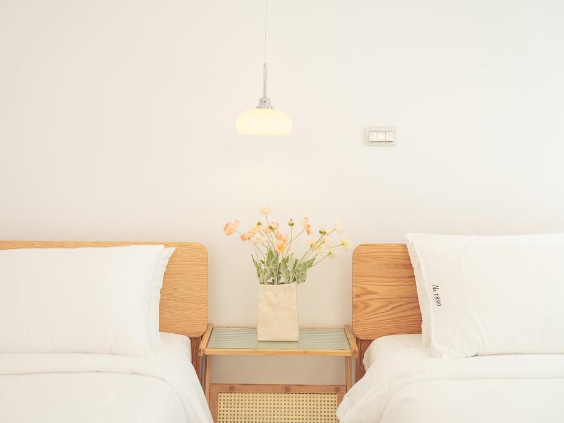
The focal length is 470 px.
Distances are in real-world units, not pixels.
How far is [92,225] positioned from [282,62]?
1.16 meters

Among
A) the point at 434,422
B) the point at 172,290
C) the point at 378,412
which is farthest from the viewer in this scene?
the point at 172,290

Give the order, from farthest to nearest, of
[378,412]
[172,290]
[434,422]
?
[172,290], [378,412], [434,422]

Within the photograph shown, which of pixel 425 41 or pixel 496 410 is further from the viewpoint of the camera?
pixel 425 41

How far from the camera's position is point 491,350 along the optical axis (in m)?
1.68

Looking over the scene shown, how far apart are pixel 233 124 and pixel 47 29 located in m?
0.97

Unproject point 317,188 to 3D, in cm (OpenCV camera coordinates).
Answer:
(16, -11, 218)

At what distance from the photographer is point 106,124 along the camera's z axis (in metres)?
2.15

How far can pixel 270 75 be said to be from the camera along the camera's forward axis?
217cm

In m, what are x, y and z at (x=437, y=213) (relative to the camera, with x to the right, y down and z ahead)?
(0.72, 0.01, 2.19)

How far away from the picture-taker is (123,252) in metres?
1.87

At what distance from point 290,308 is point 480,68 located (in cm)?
140

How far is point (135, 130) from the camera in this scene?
2.16 metres

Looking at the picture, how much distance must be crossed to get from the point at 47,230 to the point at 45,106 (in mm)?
572

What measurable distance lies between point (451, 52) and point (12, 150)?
2.08m

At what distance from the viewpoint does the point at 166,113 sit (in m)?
2.16

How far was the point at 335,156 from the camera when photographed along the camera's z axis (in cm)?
217

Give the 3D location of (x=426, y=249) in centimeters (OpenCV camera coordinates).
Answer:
(58, 15, 191)

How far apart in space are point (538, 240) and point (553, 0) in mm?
1142

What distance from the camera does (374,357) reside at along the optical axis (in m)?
1.90

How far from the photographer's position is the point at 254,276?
7.17 feet

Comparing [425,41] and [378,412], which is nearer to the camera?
[378,412]

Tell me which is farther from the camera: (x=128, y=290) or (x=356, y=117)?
(x=356, y=117)
